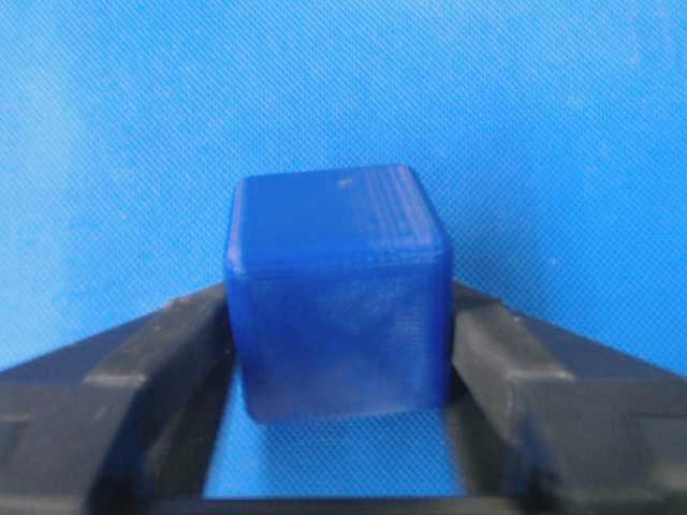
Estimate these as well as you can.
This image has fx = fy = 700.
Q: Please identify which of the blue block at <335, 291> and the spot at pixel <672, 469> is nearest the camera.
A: The spot at pixel <672, 469>.
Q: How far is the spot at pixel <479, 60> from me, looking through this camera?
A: 17.8 cm.
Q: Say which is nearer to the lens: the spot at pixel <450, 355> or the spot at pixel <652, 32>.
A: The spot at pixel <450, 355>.
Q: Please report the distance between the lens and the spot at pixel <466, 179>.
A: 17.3 cm.
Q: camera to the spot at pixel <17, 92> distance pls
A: 17.8 cm.
